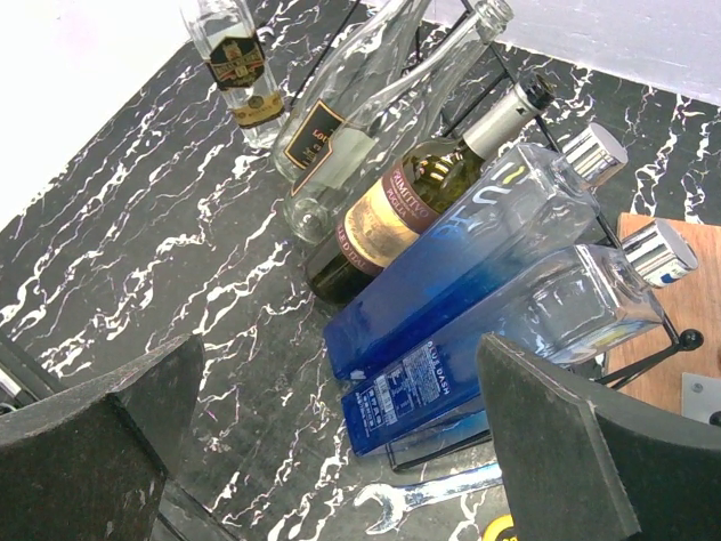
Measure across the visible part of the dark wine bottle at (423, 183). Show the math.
Actual size ≈ 28.6 cm
Edges: (313, 290), (537, 73)
Size in pixels = √((537 - 313)² + (290 - 73)²) = 312 px
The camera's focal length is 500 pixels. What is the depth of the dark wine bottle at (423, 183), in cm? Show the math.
Distance from the camera = focal length × actual size / size in pixels = 500 × 28.6 / 312 = 45.8 cm
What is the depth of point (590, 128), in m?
0.300
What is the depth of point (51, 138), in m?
0.769
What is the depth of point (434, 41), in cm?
72.2
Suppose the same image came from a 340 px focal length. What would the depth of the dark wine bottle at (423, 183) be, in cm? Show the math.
Distance from the camera = focal length × actual size / size in pixels = 340 × 28.6 / 312 = 31.2 cm
